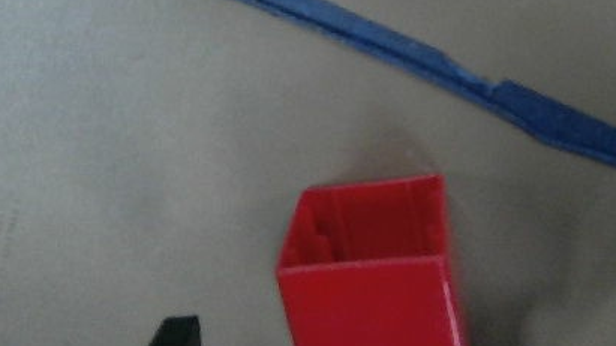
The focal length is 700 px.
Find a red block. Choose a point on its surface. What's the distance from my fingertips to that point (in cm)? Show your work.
Where the fingertips would meet: pixel (409, 330), depth ≈ 16.0 cm
Red block: pixel (370, 297), depth ≈ 12.3 cm
Forward = object depth - fingertip depth = 12.3 - 16.0 = -3.7 cm
Right of the fingertips ≈ -1.0 cm
Down from the fingertips ≈ -1.9 cm
Straight-line distance = √(forward² + right² + down²) = √((-3.7)² + (-1.0)² + (-1.9)²) = 4.3 cm
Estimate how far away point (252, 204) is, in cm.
15.5
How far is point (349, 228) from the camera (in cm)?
14.4
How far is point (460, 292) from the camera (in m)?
0.156
